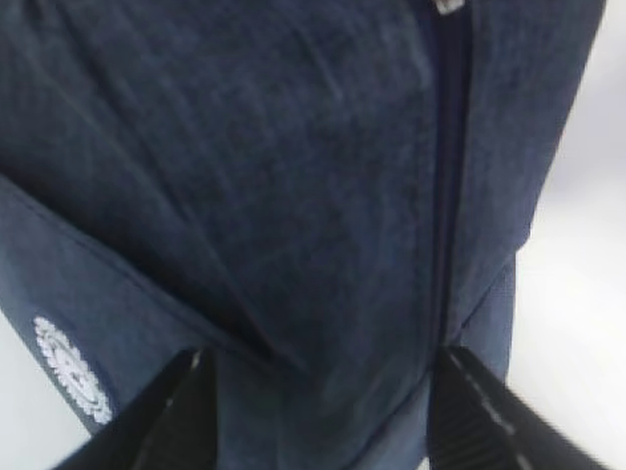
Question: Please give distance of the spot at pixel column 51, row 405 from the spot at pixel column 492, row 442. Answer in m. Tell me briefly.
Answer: approx 0.225 meters

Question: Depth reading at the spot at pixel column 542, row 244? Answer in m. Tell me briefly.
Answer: The depth is 0.292 meters.

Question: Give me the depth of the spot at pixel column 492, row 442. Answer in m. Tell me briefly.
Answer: 0.086 meters from the camera.

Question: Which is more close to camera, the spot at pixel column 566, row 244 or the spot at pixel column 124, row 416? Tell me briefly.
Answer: The spot at pixel column 124, row 416, I think.

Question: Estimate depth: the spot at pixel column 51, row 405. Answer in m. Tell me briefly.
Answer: Roughly 0.266 meters.

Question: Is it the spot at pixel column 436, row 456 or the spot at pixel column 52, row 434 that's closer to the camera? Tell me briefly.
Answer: Going with the spot at pixel column 436, row 456.

